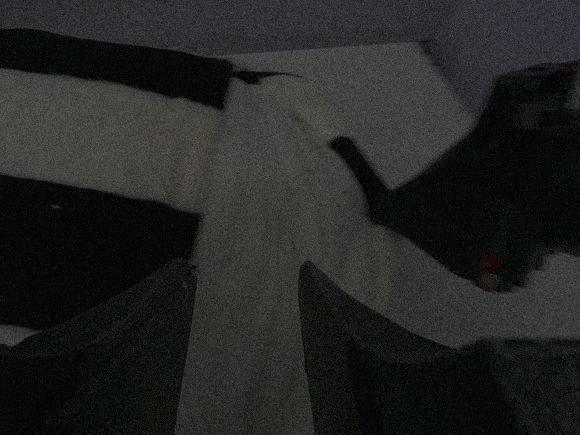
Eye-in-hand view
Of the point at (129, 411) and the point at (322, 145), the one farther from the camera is the point at (322, 145).
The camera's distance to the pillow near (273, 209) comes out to 229 millimeters.
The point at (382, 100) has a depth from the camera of 594 millimeters.
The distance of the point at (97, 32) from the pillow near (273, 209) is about 371 millimeters.
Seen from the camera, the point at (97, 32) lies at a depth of 442 millimeters.
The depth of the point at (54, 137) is 234 millimeters.
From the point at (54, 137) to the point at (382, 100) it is 474 millimeters.
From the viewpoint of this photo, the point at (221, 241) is 215 millimeters away.
